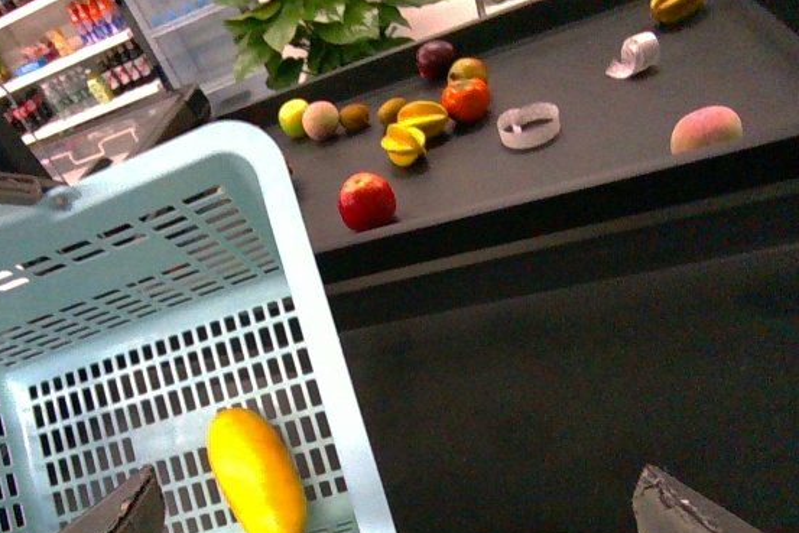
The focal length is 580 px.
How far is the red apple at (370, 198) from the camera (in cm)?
93.0
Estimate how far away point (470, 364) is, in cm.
66.6
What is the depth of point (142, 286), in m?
0.443
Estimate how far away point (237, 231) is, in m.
0.390
